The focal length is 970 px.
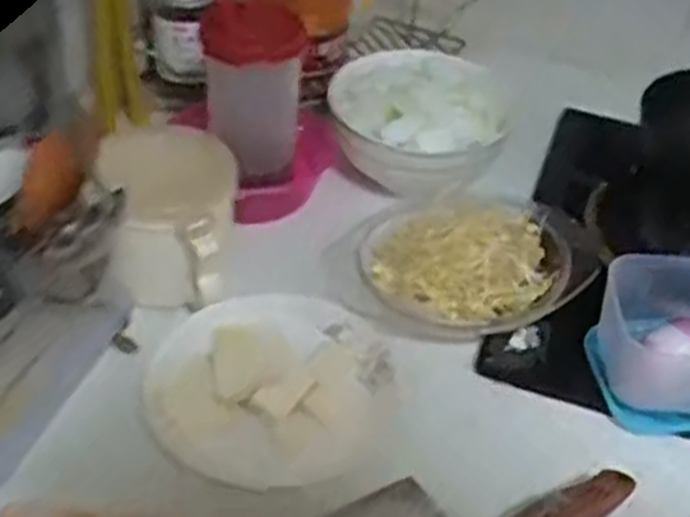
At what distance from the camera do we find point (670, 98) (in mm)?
879

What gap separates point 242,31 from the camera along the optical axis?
0.781 m

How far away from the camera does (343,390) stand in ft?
2.371

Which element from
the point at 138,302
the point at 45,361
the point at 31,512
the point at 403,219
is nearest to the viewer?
the point at 31,512

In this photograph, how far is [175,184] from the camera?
73.3 centimetres

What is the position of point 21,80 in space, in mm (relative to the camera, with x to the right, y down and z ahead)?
(-168, -92, 510)

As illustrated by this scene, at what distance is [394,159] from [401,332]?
18.0 centimetres

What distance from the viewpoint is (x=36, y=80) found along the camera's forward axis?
20.24 inches

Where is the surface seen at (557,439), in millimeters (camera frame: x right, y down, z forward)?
(160, 137, 720)

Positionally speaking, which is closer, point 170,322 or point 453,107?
point 170,322

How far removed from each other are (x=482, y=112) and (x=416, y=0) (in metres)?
0.280

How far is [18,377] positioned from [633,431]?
44.8 cm

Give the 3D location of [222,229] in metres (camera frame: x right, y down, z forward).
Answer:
(-0.095, -0.022, 0.754)

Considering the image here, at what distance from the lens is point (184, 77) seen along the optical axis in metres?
0.986

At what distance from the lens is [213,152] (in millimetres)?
725

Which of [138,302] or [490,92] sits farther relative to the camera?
[490,92]

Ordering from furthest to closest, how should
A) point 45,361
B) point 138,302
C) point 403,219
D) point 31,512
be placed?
point 403,219 → point 138,302 → point 45,361 → point 31,512

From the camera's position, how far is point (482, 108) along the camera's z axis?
91.7 cm

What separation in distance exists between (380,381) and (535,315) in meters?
0.136

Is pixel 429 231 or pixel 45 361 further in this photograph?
pixel 429 231

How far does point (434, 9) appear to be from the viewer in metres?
1.128

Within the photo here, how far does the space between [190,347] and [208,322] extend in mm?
23

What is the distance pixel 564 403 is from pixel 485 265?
0.126 metres
